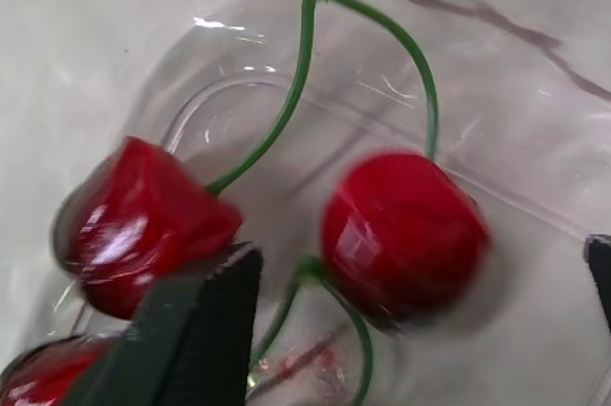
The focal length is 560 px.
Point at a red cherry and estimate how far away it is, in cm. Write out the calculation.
Location: (141, 219)
Edge pixels: (81, 288), (191, 177)
Apparent size = √((191 − 81)² + (288 − 177)²) = 156 px
Real size ≈ 2.8 cm
Depth = focal length × real size ÷ apparent size = 560 × 2.8 ÷ 156 = 10.1 cm
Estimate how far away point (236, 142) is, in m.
0.123
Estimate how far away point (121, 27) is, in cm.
12.4
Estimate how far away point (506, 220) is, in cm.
11.7
